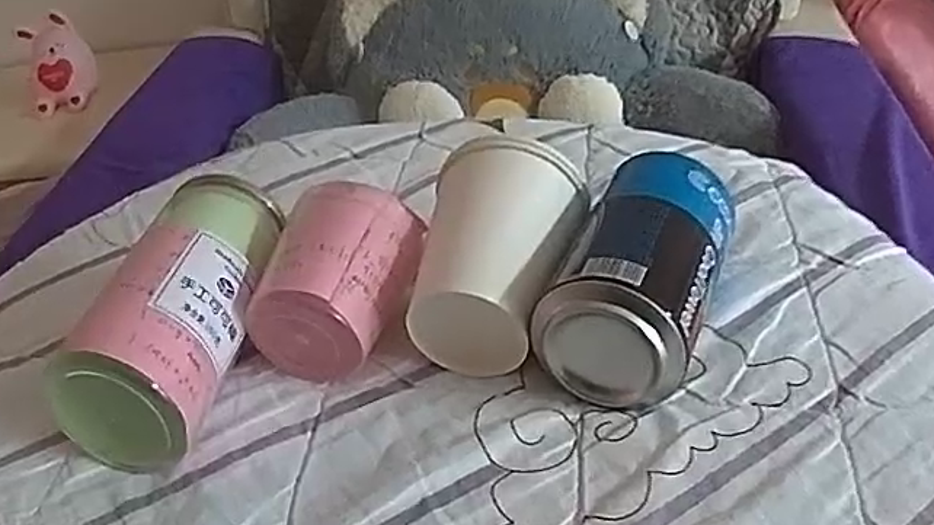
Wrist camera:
### If I want to set a napkin beside the white paper cup on the side facing the blue can seen at (640, 278), which side of the white paper cup is that in the image, left or right?
Right.

### If the image were rotated by 180 degrees, would the white paper cup lie to the left or right of the blue can seen at (640, 278)?
Right.

